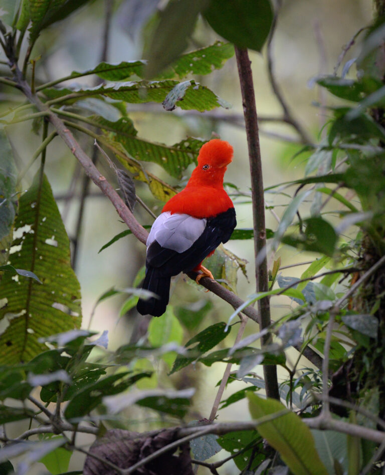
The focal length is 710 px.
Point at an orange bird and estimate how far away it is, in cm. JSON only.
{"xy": [189, 227], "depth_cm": 130.9}
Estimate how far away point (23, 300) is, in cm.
114.9
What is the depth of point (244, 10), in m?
0.670
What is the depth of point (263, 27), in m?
0.669
